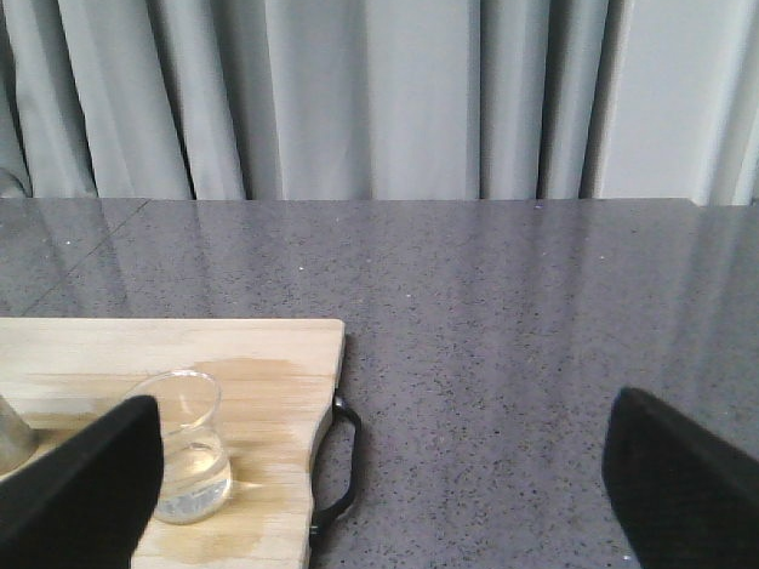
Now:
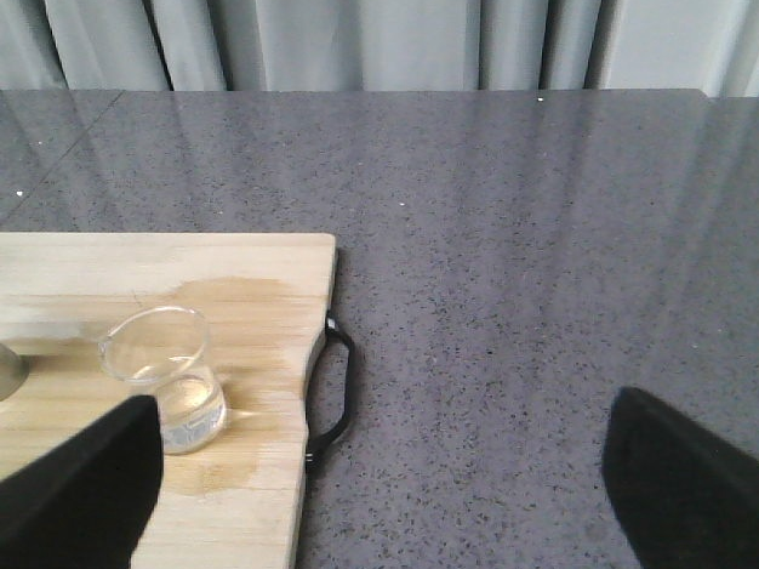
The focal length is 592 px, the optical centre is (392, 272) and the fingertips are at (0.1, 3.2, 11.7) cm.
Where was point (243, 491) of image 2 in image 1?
[245, 561]
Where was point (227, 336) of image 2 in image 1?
[236, 412]
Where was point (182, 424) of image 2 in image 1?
[187, 493]
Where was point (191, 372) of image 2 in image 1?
[200, 441]
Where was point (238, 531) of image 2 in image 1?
out of view
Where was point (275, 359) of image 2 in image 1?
[283, 433]
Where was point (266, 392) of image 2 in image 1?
[272, 465]
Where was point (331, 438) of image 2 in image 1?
[336, 513]
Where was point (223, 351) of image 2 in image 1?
[232, 426]
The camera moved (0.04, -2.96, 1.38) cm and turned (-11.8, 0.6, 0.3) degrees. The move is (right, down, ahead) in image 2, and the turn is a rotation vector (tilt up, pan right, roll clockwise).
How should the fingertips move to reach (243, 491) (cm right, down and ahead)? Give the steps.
Same point in image 1: (245, 561)
Lens distortion: small
Without the rotation = (245, 561) rotated by (11.8, -0.6, -0.3) degrees = (251, 423)
Disparity in y = 423 - 491 = -68 px
Pixels from centre = 423 - 272 = 151 px
Depth = (focal length * move down - pixels from centre * move ahead) / disparity = (592 * (-2.96) - 151 * 1.38) / (-68) = (-1752.32 - 208.38) / (-68) = -1960.7 / (-68) = 28.8 cm
Right of the camera = (x - centre x) * depth / focal length = (243 - 392) * 28.8 / 592 = -7.2 cm
Down from the camera = (y - centre y) * depth / focal length = (491 - 272) * 28.8 / 592 = 10.7 cm
From the fingertips = (right, down, depth) - fingertips = (-7.2, 10.7, 28.8) - (0.1, 3.2, 11.7) = (-7.3, 7.5, 17.1) cm
If I closed now, would that point be between the fingertips? no
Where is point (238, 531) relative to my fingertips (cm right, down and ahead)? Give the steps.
Same point in image 1: out of view, so can't triangulate
Depth by eye: about 26.8 cm
Right of the camera = (x - centre x) * depth / focal length = (238 - 392) * 26.8 / 592 = -7.0 cm
Down from the camera = (y - centre y) * depth / focal length = (531 - 272) * 26.8 / 592 = 11.7 cm
From the fingertips = (right, down, depth) - fingertips = (-7.0, 11.7, 26.8) - (0.1, 3.2, 11.7) = (-7.1, 8.5, 15.1) cm
If I closed now, would that point be between the fingertips? no
